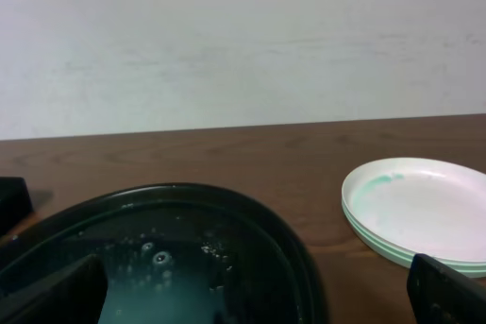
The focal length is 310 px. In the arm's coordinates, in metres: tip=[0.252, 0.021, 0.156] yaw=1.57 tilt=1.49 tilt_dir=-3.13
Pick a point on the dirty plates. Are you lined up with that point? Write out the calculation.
Dirty plates: at (444, 210)
Where the gripper would land if lowered straight down: below the image
Gap right in the image ≈ 0.197 m
Gap up in the image ≈ 0.211 m
Image right, in the arm's axes = (cos(yaw), sin(yaw)) = (cos(1.57), sin(1.57)) = (0.001, 1.000)
Image up, in the arm's axes = (-sin(yaw), cos(yaw)) = (-1.000, 0.001)
Move = gap right × image right + gap up × image up = 0.197 × (0.001, 1.000) + 0.211 × (-1.000, 0.001) = (-0.211, 0.197) m
Target = tip + move = (0.252, 0.021) + (-0.211, 0.197) = (0.041, 0.218) m
Length of the move = √((-0.211)² + 0.197²) = 0.289 m
Lined up (within 0.02 m)? 0.289 ≥ 0.02, so no
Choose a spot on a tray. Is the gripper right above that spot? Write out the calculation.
Tray: at (294, 247)
Where the gripper would land if lowered straight down: below the image
Gap right in the image ≈ 0.024 m
Gap up in the image ≈ 0.161 m
Image right, in the arm's axes = (cos(yaw), sin(yaw)) = (cos(1.57), sin(1.57)) = (0.001, 1.000)
Image up, in the arm's axes = (-sin(yaw), cos(yaw)) = (-1.000, 0.001)
Move = gap right × image right + gap up × image up = 0.024 × (0.001, 1.000) + 0.161 × (-1.000, 0.001) = (-0.161, 0.024) m
Target = tip + move = (0.252, 0.021) + (-0.161, 0.024) = (0.091, 0.045) m
Length of the move = √((-0.161)² + 0.024²) = 0.163 m
Lined up (within 0.02 m)? 0.163 ≥ 0.02, so no
